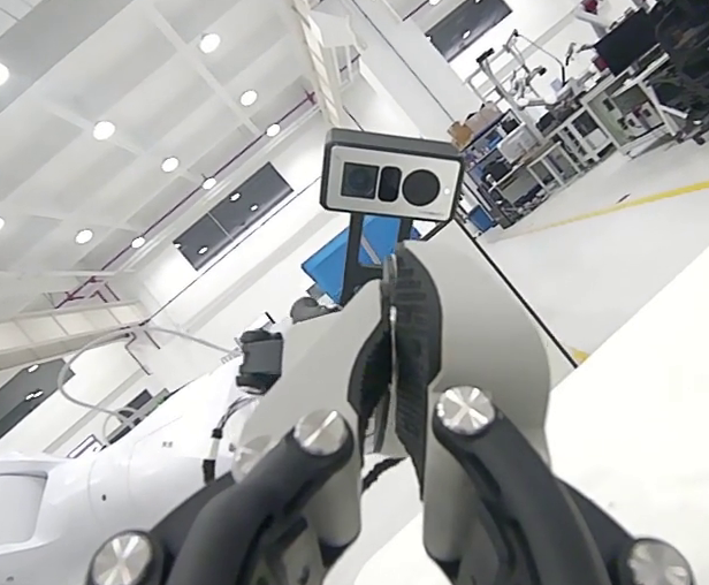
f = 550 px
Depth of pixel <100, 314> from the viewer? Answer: Approx. 622 centimeters.
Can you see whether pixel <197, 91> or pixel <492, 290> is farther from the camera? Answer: Pixel <197, 91>.
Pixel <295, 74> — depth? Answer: Approx. 611 centimeters.
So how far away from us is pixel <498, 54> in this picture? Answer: Approx. 602 centimeters.
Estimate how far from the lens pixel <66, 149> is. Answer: Approx. 463 centimeters.
